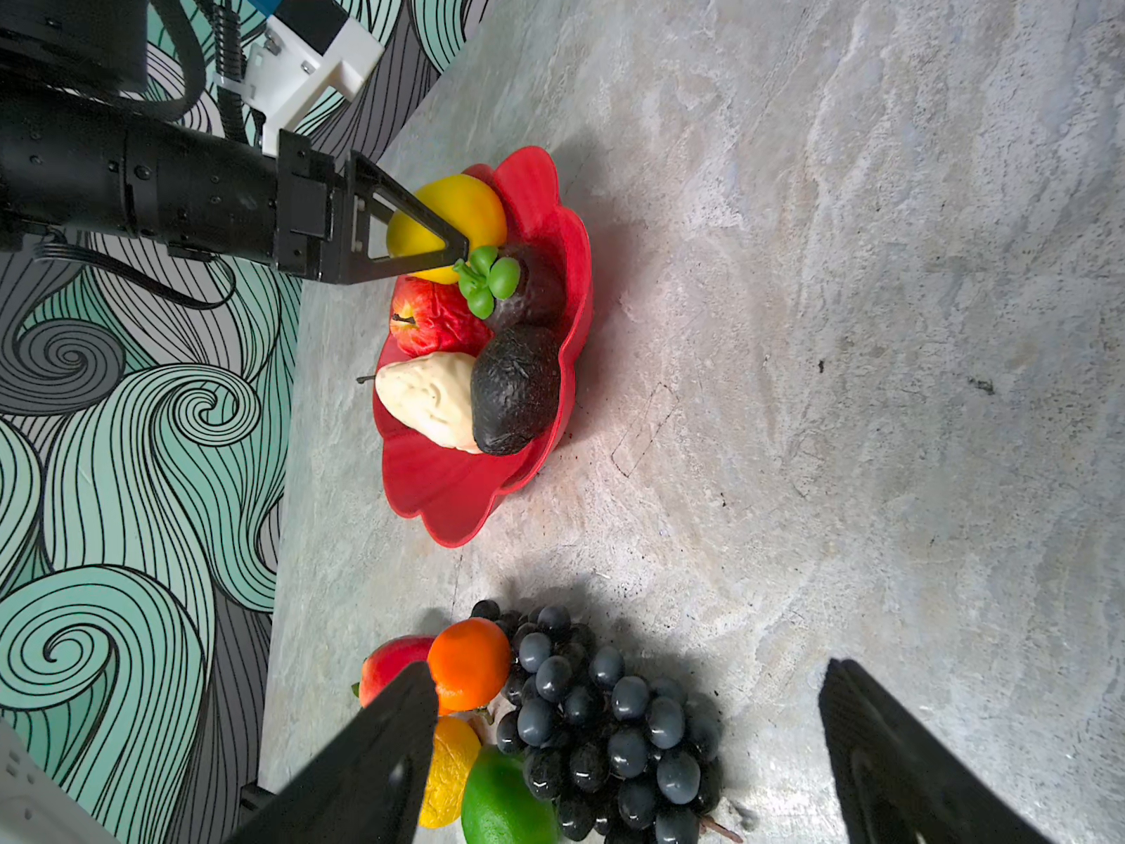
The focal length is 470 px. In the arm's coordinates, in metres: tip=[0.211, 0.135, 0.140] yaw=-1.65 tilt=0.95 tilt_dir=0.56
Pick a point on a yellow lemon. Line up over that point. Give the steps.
Yellow lemon: at (455, 740)
Where the gripper would land: (832, 611)
Error right in the picture ≈ -0.240 m
Error up in the picture ≈ -0.090 m
Picture right, in the arm's axes = (cos(yaw), sin(yaw)) = (cos(-1.65), sin(-1.65)) = (-0.079, -0.997)
Picture up, in the arm's axes = (-sin(yaw), cos(yaw)) = (0.997, -0.079)
Move = error right · picture right + error up · picture up = -0.240 · (-0.079, -0.997) + (-0.090) · (0.997, -0.079) = (-0.071, 0.246) m
Goal = tip + move = (0.211, 0.135) + (-0.071, 0.246) = (0.140, 0.381) m
Length of the move = √((-0.071)² + 0.246²) = 0.256 m
Lined up before moving (within 0.02 m)? 0.256 ≥ 0.02, so no
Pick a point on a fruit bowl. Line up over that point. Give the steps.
Fruit bowl: at (441, 484)
Where the gripper would land: (832, 611)
Error right in the picture ≈ -0.263 m
Error up in the picture ≈ 0.065 m
Picture right, in the arm's axes = (cos(yaw), sin(yaw)) = (cos(-1.65), sin(-1.65)) = (-0.079, -0.997)
Picture up, in the arm's axes = (-sin(yaw), cos(yaw)) = (0.997, -0.079)
Move = error right · picture right + error up · picture up = -0.263 · (-0.079, -0.997) + 0.065 · (0.997, -0.079) = (0.086, 0.257) m
Goal = tip + move = (0.211, 0.135) + (0.086, 0.257) = (0.297, 0.392) m
Length of the move = √(0.086² + 0.257²) = 0.271 m
Lined up before moving (within 0.02 m)? 0.271 ≥ 0.02, so no
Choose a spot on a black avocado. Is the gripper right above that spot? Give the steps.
Black avocado: at (516, 376)
Where the gripper would land: (832, 611)
Error right in the picture ≈ -0.150 m
Error up in the picture ≈ 0.115 m
Picture right, in the arm's axes = (cos(yaw), sin(yaw)) = (cos(-1.65), sin(-1.65)) = (-0.079, -0.997)
Picture up, in the arm's axes = (-sin(yaw), cos(yaw)) = (0.997, -0.079)
Move = error right · picture right + error up · picture up = -0.150 · (-0.079, -0.997) + 0.115 · (0.997, -0.079) = (0.127, 0.140) m
Goal = tip + move = (0.211, 0.135) + (0.127, 0.140) = (0.338, 0.275) m
Length of the move = √(0.127² + 0.140²) = 0.189 m
Lined up (within 0.02 m)? 0.189 ≥ 0.02, so no
